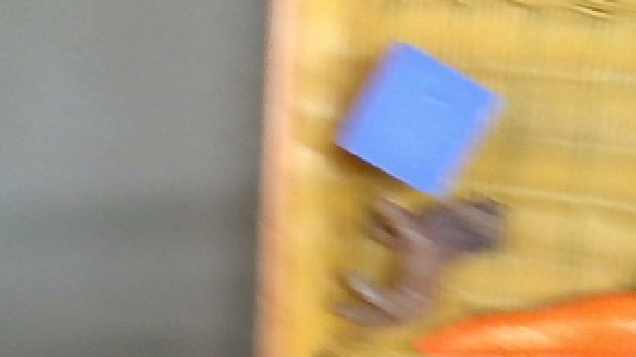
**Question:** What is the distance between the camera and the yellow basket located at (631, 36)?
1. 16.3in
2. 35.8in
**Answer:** 1.

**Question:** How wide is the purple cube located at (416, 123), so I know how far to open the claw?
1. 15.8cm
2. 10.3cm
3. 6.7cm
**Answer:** 3.

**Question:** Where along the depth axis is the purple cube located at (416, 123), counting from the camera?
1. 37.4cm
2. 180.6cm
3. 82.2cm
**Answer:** 1.

